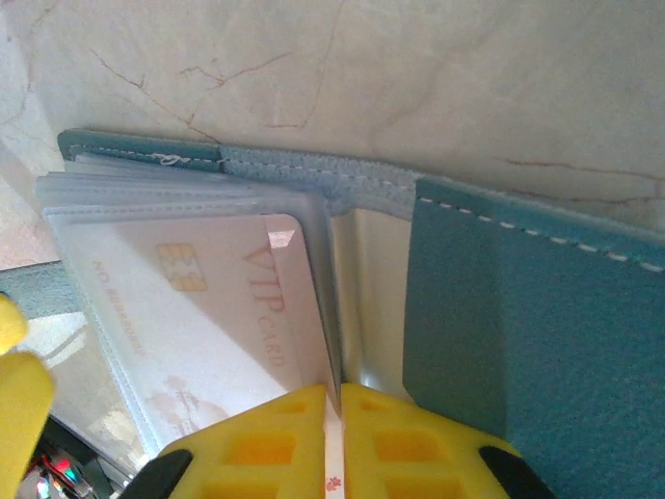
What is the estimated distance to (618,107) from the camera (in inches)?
1.88

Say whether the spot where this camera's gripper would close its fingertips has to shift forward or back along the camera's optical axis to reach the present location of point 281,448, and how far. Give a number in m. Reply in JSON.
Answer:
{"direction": "back", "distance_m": 0.023}

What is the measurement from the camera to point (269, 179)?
0.08 m

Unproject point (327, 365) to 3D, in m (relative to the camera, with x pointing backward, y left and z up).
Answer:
(-0.086, 0.000, -0.024)

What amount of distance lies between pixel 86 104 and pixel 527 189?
0.10 metres

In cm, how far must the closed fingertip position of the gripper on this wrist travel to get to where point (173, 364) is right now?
4.1

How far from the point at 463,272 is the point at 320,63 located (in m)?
0.04

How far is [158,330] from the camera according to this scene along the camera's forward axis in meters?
0.10

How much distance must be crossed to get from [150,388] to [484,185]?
0.319 feet

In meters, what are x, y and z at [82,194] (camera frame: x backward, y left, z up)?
(-0.083, 0.050, 0.011)

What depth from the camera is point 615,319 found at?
50 millimetres

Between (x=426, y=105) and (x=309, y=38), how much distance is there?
22 mm

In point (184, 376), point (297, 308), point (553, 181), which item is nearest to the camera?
point (553, 181)

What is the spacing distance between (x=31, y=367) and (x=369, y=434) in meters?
0.09

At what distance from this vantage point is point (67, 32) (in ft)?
0.30

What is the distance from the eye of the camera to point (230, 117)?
0.08 meters

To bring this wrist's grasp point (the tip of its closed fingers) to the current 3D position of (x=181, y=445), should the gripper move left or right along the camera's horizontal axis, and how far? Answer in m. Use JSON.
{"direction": "left", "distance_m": 0.025}

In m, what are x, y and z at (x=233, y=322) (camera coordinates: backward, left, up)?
(-0.087, 0.020, -0.015)

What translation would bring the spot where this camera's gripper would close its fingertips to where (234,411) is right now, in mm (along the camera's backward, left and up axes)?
(-10, 25, -6)

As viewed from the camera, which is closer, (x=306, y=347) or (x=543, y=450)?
(x=543, y=450)

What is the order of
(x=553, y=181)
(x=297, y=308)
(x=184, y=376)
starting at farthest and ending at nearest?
(x=184, y=376)
(x=297, y=308)
(x=553, y=181)

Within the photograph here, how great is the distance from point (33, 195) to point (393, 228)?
137 mm

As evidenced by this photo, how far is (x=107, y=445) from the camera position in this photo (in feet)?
0.82

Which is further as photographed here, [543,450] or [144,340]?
[144,340]

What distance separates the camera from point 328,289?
0.08 meters

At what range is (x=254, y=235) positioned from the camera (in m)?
0.07

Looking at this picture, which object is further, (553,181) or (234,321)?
(234,321)
